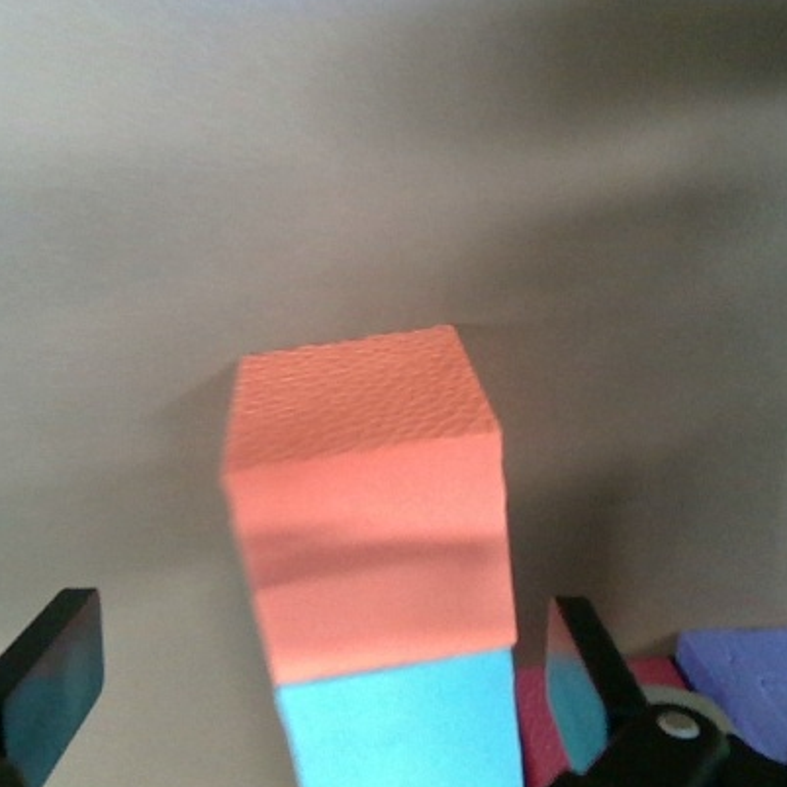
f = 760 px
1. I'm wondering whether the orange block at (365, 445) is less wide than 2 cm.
No
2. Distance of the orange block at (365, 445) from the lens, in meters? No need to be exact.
0.15 m
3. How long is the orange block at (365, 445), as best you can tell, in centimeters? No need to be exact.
8 cm
